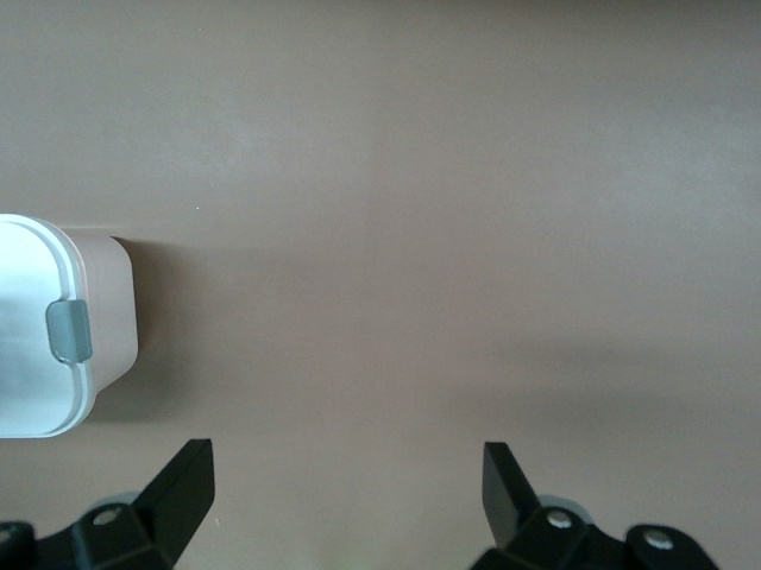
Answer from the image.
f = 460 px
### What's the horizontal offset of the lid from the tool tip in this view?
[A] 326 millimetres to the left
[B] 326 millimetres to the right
[A]

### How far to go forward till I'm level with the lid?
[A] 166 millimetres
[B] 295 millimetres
[B]

